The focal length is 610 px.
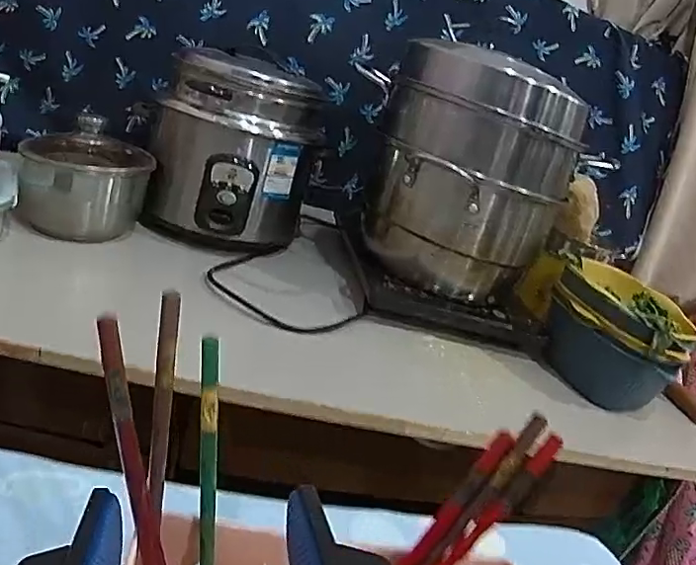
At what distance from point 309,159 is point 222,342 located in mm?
348

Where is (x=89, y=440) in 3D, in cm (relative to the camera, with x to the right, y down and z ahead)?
(-29.4, 18.1, 63.6)

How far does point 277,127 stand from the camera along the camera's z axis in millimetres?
787

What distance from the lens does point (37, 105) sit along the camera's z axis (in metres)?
0.989

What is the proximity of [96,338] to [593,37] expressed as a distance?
1042 millimetres

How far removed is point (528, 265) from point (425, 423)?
35.0cm

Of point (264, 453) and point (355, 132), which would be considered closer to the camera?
point (264, 453)

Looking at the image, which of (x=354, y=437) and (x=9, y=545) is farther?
(x=354, y=437)

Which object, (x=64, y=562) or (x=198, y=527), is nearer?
(x=64, y=562)

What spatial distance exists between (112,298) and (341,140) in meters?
0.589

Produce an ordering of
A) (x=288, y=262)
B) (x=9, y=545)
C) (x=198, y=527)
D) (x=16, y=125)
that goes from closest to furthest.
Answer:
1. (x=198, y=527)
2. (x=9, y=545)
3. (x=288, y=262)
4. (x=16, y=125)

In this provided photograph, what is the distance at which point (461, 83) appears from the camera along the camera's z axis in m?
0.719

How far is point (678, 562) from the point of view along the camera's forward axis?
2.717 feet

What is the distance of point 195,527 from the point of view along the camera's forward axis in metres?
0.246

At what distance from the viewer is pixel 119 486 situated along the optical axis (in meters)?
0.430

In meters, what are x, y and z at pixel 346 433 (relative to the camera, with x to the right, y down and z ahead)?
(0.001, 0.172, 0.688)

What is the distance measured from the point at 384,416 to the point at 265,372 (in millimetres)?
125

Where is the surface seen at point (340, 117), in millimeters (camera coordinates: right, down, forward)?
(-5, -295, 1064)

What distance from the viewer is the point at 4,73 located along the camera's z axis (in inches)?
37.49

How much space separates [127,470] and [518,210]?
64.9 cm

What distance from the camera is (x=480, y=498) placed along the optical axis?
25.5 centimetres

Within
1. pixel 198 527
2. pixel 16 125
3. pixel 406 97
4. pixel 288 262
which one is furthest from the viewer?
pixel 16 125

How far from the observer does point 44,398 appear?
0.604 meters
